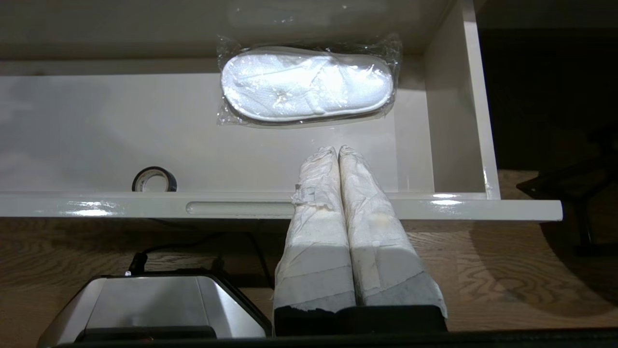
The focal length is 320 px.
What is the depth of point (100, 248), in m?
0.882
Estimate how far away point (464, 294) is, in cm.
81.8
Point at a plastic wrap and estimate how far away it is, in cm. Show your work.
Position in the image: (297, 82)
Endpoints: (221, 82), (397, 78)
Span in the image = sqrt((397 - 221)**2 + (82 - 78)**2) = 176 px
Physical span ~ 28.4 cm
Depth = focal length * physical span / span in the image = 320 * 28.4 / 176 = 51.6 cm
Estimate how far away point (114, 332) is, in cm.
57.2
